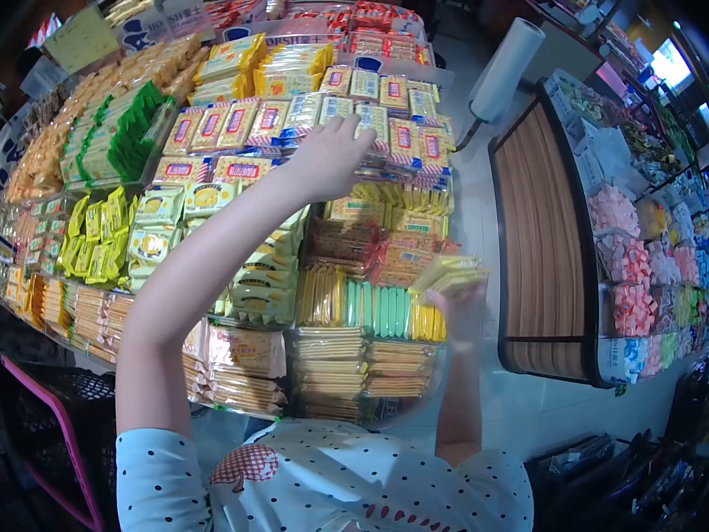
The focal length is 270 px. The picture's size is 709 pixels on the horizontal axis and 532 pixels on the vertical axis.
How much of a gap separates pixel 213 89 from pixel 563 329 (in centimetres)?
147.6

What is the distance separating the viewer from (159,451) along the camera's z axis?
0.130m

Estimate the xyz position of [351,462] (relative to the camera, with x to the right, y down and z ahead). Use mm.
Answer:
(-2, 199, 227)

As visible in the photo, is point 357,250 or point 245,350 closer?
point 245,350

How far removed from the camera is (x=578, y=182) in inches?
35.44

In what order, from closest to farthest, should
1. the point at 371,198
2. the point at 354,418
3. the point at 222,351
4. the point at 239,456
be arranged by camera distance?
the point at 239,456, the point at 222,351, the point at 354,418, the point at 371,198

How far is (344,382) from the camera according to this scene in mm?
453

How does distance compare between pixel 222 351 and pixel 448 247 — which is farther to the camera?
pixel 448 247

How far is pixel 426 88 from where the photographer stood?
573mm

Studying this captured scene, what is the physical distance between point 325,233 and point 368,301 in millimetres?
155

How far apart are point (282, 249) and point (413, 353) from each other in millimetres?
319

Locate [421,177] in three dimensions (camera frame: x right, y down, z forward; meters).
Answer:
(0.126, -0.165, 0.484)

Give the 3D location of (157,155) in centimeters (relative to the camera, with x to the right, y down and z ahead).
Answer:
(-37.4, -21.6, 39.1)

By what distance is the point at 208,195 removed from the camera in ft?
1.180

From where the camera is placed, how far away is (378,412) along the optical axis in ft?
1.757

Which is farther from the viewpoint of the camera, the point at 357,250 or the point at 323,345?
the point at 357,250

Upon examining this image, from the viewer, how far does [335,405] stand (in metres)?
0.485

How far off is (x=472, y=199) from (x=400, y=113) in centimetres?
131.4

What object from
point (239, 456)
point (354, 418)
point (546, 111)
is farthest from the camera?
point (546, 111)

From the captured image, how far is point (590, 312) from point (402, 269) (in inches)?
36.20

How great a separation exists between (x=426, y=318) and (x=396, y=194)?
254 millimetres

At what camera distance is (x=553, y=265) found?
1.063 metres

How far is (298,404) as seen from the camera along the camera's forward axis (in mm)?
479
